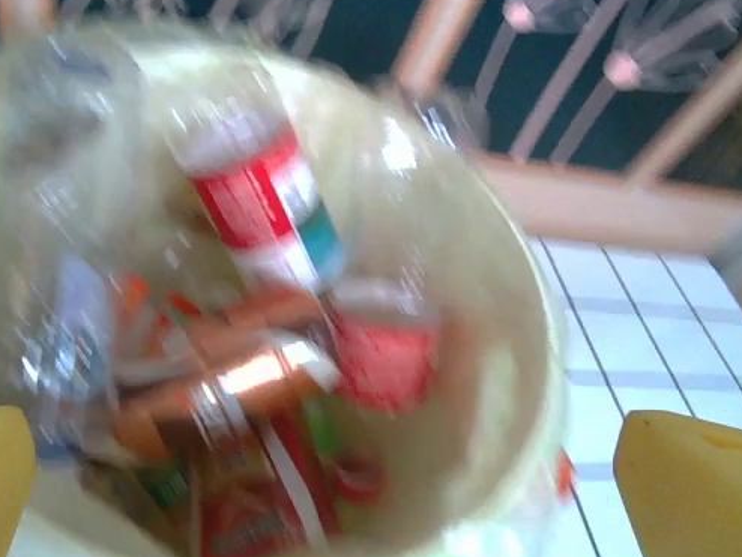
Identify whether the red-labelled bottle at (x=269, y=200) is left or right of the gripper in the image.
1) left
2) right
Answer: 1)
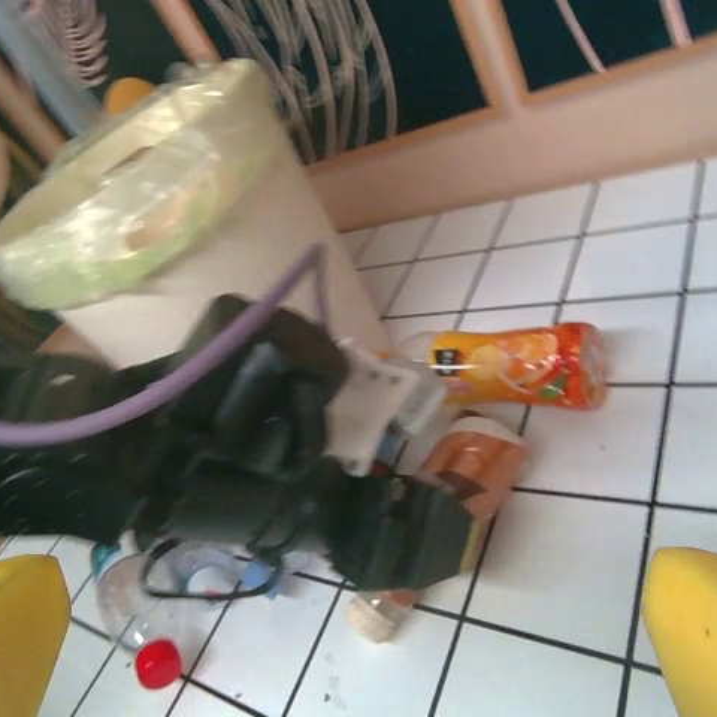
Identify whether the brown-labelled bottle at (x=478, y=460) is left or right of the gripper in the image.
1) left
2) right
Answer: 2)
